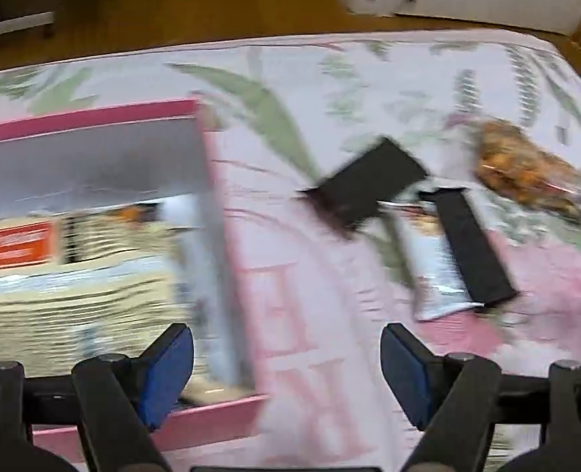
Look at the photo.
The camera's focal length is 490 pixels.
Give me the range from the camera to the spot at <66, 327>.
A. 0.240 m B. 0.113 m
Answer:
A
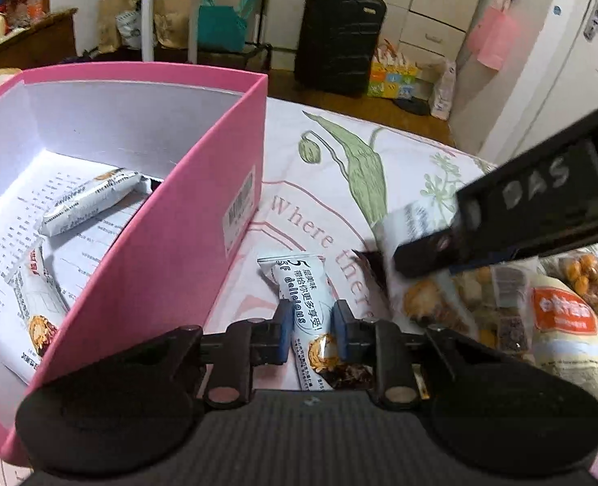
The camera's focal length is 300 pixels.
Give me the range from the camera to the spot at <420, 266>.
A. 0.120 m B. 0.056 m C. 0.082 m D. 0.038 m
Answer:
A
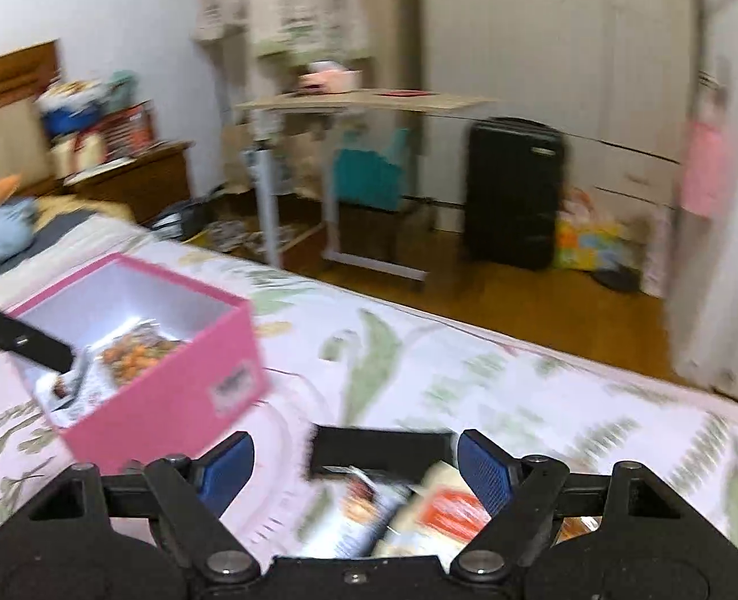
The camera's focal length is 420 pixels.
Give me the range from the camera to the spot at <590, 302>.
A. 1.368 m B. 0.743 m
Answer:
A
